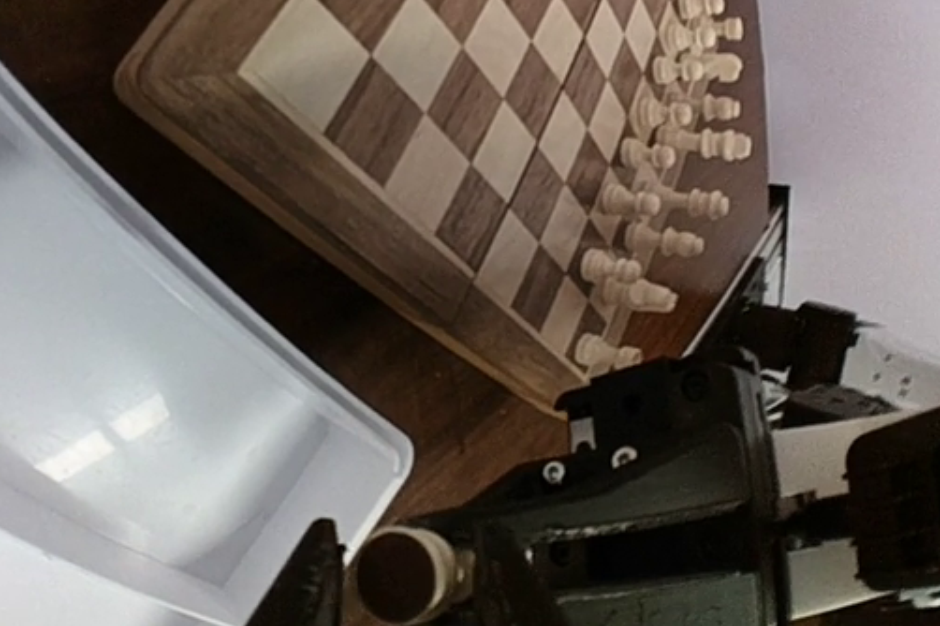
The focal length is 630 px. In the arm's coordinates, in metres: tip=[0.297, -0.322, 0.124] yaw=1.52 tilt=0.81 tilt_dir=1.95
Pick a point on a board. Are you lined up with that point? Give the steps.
Board: pixel (411, 47)
Going straight down, the gripper lands at: (410, 548)
Gap right in the picture ~ 0.085 m
Gap up in the picture ~ 0.096 m
Picture right, in the arm's axes = (cos(yaw), sin(yaw)) = (cos(1.52), sin(1.52)) = (0.051, 0.999)
Picture up, in the arm's axes = (-sin(yaw), cos(yaw)) = (-0.999, 0.051)
Move = gap right * picture right + gap up * picture up = 0.085 * (0.051, 0.999) + 0.096 * (-0.999, 0.051) = (-0.092, 0.090) m
Target = tip + move = (0.297, -0.322) + (-0.092, 0.090) = (0.205, -0.232) m
Length of the move = sqrt((-0.092)**2 + 0.090**2) = 0.129 m
Lined up (within 0.02 m)? 0.129 >= 0.02, so no
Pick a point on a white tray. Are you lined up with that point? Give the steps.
White tray: pixel (57, 447)
Going straight down, the gripper lands at: (410, 548)
Gap right in the picture ~ -0.032 m
Gap up in the picture ~ -0.020 m (measured parallel to the ground, though from here the point appears above the landing spot)
Picture right, in the arm's axes = (cos(yaw), sin(yaw)) = (cos(1.52), sin(1.52)) = (0.051, 0.999)
Picture up, in the arm's axes = (-sin(yaw), cos(yaw)) = (-0.999, 0.051)
Move = gap right * picture right + gap up * picture up = -0.032 * (0.051, 0.999) + (-0.020) * (-0.999, 0.051) = (0.018, -0.033) m
Target = tip + move = (0.297, -0.322) + (0.018, -0.033) = (0.315, -0.355) m
Length of the move = sqrt(0.018**2 + (-0.033)**2) = 0.038 m
Lined up (within 0.02 m)? 0.038 >= 0.02, so no
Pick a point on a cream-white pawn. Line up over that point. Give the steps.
Cream-white pawn: pixel (643, 297)
Going straight down, the gripper lands at: (410, 548)
Gap right in the picture ~ 0.227 m
Gap up in the picture ~ -0.008 m (measured parallel to the ground, though from here the point appears above the landing spot)
Picture right, in the arm's axes = (cos(yaw), sin(yaw)) = (cos(1.52), sin(1.52)) = (0.051, 0.999)
Picture up, in the arm's axes = (-sin(yaw), cos(yaw)) = (-0.999, 0.051)
Move = gap right * picture right + gap up * picture up = 0.227 * (0.051, 0.999) + (-0.008) * (-0.999, 0.051) = (0.020, 0.226) m
Target = tip + move = (0.297, -0.322) + (0.020, 0.226) = (0.317, -0.096) m
Length of the move = sqrt(0.020**2 + 0.226**2) = 0.227 m
Lined up before the move (within 0.02 m)? 0.227 >= 0.02, so no
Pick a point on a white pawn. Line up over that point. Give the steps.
White pawn: pixel (618, 201)
Going straight down, the gripper lands at: (410, 548)
Gap right in the picture ~ 0.217 m
Gap up in the picture ~ 0.039 m
Picture right, in the arm's axes = (cos(yaw), sin(yaw)) = (cos(1.52), sin(1.52)) = (0.051, 0.999)
Picture up, in the arm's axes = (-sin(yaw), cos(yaw)) = (-0.999, 0.051)
Move = gap right * picture right + gap up * picture up = 0.217 * (0.051, 0.999) + 0.039 * (-0.999, 0.051) = (-0.028, 0.219) m
Target = tip + move = (0.297, -0.322) + (-0.028, 0.219) = (0.269, -0.103) m
Length of the move = sqrt((-0.028)**2 + 0.219**2) = 0.221 m
Lined up before the move (within 0.02 m)? 0.221 >= 0.02, so no
